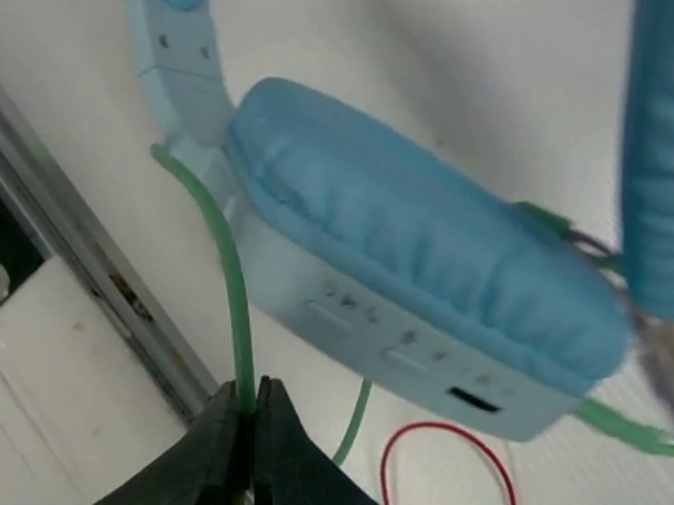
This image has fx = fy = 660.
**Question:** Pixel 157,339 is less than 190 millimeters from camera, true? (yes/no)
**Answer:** No.

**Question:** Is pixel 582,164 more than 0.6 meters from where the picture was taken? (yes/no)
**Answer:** No.

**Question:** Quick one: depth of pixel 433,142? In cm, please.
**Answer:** 36.5 centimeters.

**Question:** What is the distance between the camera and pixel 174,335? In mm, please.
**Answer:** 395 millimeters.

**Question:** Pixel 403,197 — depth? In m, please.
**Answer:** 0.144 meters.

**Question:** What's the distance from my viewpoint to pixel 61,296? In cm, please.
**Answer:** 41.2 centimeters.

